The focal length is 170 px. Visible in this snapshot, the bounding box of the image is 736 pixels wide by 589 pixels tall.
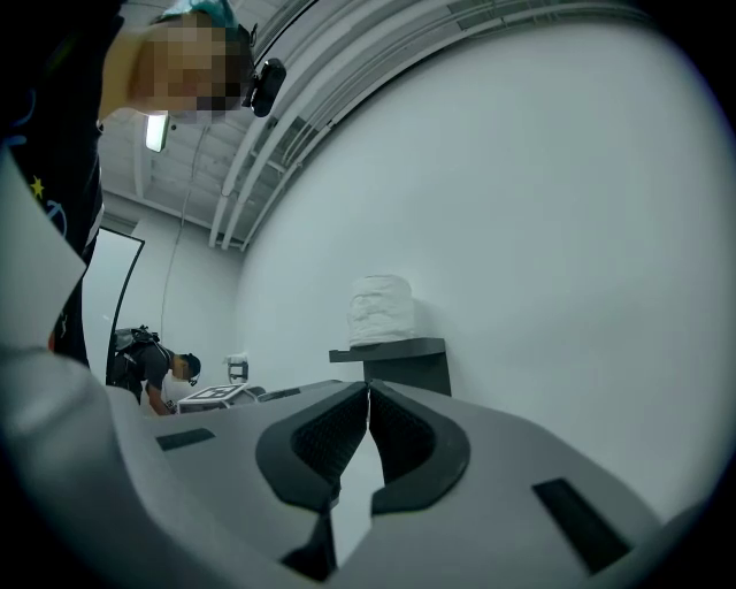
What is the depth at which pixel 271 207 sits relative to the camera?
165.1 cm

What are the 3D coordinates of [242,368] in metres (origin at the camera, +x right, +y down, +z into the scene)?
(-0.803, 0.474, 0.912)

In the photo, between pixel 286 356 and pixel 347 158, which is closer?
pixel 286 356

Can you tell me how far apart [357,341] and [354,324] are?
0.91 inches

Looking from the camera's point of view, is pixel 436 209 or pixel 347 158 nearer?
pixel 436 209

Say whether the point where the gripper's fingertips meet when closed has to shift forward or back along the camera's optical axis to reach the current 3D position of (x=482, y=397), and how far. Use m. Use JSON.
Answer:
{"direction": "forward", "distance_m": 0.088}

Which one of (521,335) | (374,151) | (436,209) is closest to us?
(521,335)

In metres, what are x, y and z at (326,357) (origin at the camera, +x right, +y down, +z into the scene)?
(-0.110, 0.164, 0.429)

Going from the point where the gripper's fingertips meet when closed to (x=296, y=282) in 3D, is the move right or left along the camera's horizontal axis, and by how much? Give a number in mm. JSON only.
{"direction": "left", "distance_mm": 281}

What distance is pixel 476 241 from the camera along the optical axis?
254 millimetres

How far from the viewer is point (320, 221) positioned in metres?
0.660

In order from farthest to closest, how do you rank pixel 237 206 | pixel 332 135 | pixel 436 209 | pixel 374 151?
pixel 237 206 > pixel 332 135 > pixel 374 151 > pixel 436 209

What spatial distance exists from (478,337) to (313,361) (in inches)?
16.36

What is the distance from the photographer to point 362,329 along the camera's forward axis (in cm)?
23.0

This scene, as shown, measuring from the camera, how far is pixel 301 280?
2.057 ft

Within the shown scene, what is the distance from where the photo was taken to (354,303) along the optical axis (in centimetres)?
25.2

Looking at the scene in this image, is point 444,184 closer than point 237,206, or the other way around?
point 444,184

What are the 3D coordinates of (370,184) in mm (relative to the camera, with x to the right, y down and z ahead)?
(7, -347, 497)

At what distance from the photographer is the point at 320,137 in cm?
96.6

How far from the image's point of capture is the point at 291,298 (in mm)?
653

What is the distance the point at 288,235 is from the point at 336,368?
32.66 inches

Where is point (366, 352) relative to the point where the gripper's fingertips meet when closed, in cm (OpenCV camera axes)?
(0.4, 2.5, 11.9)

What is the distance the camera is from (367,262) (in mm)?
412

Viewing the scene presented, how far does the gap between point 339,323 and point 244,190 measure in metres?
1.731

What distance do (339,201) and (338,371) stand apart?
0.569 m

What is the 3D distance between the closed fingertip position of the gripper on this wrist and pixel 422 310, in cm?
21.2

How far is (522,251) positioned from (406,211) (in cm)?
25.3
